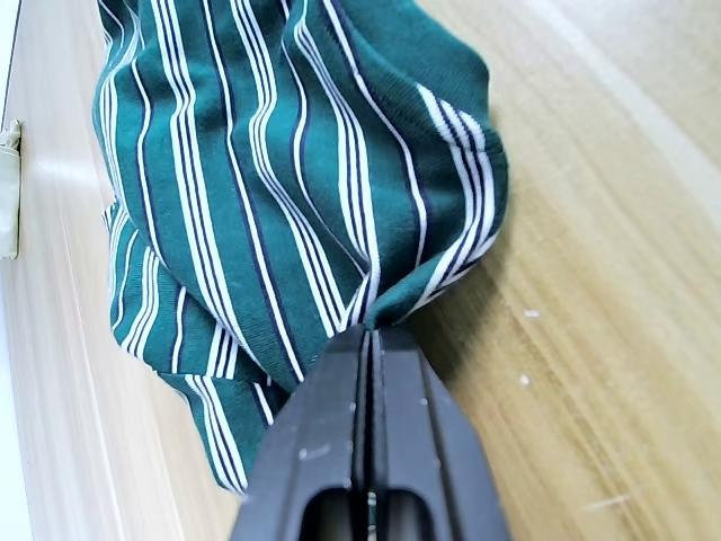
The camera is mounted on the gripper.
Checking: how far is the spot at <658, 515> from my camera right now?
7.9 centimeters
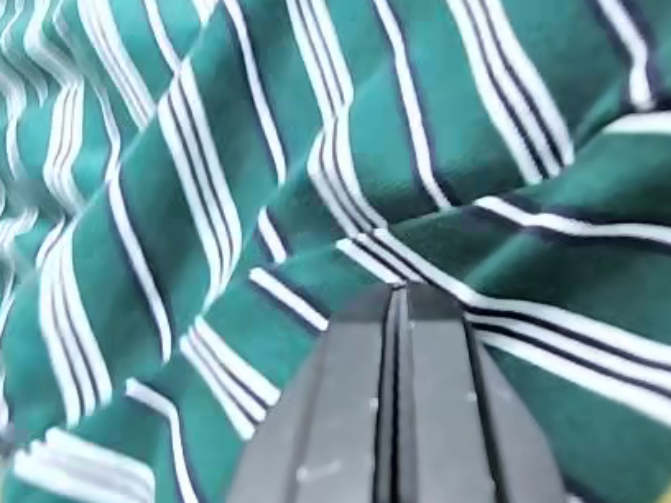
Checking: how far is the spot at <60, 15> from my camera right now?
22.5 centimeters
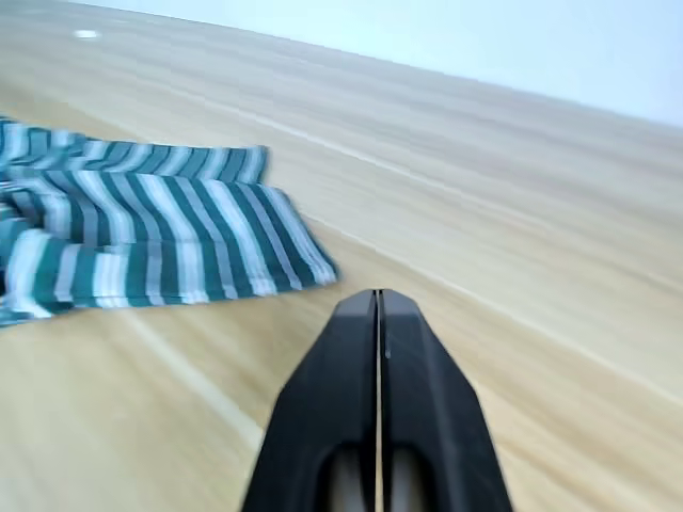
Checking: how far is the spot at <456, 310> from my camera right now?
20.2 centimeters
